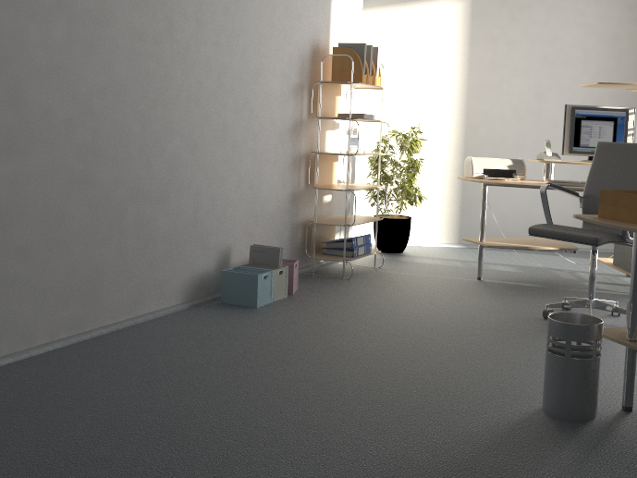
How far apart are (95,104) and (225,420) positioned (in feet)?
5.72

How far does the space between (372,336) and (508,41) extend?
165 inches

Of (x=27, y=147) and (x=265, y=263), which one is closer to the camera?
(x=27, y=147)

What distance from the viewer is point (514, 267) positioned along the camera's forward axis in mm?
6554

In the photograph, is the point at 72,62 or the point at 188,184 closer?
the point at 72,62

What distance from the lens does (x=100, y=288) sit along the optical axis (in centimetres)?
410

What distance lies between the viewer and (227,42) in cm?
487

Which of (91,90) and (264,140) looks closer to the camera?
(91,90)

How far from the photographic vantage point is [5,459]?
2.60m

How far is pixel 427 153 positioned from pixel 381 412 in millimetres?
4731

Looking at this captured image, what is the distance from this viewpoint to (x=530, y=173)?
7.57 metres

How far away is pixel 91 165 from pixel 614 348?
274 centimetres

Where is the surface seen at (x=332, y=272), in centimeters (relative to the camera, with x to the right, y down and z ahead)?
(10, 24, 605)

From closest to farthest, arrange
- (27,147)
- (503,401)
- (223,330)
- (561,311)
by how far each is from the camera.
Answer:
(503,401), (27,147), (223,330), (561,311)

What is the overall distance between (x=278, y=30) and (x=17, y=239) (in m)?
2.49

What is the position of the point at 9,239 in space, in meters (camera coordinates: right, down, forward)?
(-1.30, 0.00, 3.55)

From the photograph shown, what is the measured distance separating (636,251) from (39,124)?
2.55 m

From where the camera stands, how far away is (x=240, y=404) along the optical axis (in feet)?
10.3

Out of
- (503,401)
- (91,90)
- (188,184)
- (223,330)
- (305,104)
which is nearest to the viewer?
(503,401)

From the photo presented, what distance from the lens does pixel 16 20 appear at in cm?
345

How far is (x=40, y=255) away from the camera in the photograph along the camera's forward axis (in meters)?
3.72

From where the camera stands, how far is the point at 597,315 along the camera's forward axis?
487 centimetres

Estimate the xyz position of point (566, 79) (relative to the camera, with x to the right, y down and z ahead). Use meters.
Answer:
(2.31, -1.48, 7.45)
